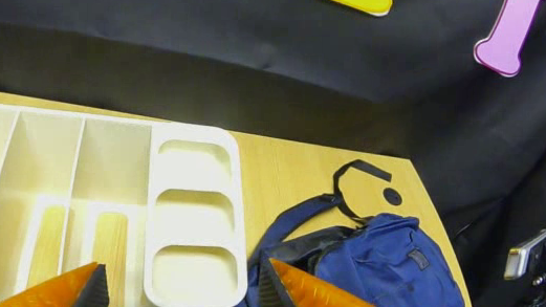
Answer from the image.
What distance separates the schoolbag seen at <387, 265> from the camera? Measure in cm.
It's 46.7 centimetres away.

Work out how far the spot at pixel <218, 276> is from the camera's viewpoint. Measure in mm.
About 280 millimetres.

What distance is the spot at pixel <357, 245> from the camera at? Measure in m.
Around 0.471 metres.

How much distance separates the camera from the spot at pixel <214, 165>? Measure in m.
That's 0.356 metres.

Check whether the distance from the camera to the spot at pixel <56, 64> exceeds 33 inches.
no

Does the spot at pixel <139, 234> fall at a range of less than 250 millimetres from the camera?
no

